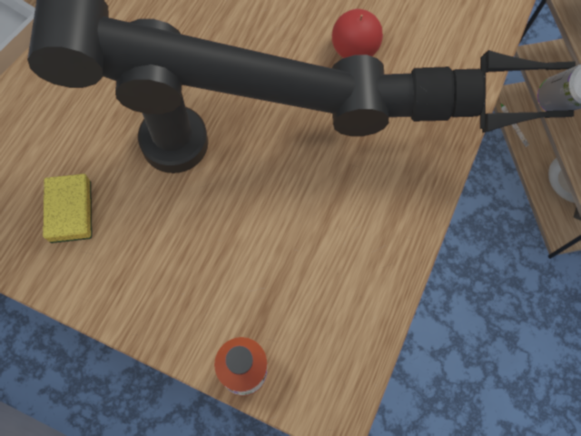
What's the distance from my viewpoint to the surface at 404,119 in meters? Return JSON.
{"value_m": 0.898}
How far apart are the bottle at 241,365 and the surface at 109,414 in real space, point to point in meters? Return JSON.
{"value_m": 0.888}
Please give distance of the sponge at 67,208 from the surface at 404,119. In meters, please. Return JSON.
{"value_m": 0.512}
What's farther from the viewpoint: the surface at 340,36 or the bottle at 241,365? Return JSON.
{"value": "surface at 340,36"}
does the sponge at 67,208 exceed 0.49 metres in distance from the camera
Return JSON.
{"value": true}
